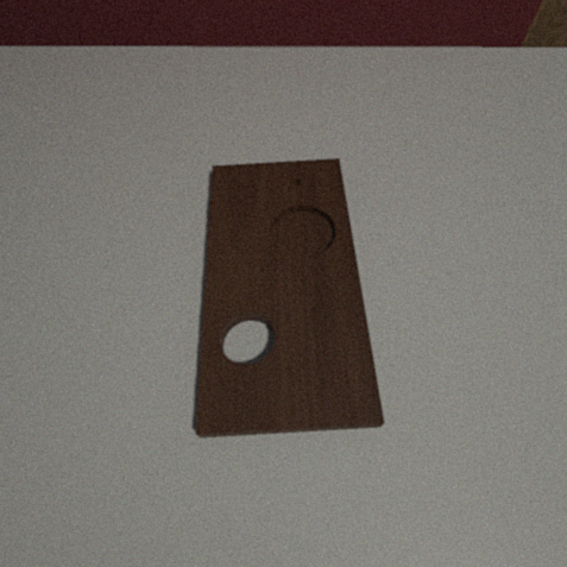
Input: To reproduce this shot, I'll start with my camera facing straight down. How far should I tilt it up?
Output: 30 deg
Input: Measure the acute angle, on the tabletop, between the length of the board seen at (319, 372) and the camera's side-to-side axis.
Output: 87 deg
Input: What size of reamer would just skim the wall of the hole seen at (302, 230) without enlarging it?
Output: 5 cm
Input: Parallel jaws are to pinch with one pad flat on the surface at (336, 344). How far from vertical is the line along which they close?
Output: 0 deg
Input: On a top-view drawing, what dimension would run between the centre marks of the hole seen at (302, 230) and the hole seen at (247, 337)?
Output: 9 cm
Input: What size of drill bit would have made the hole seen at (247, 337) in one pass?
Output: 4 cm
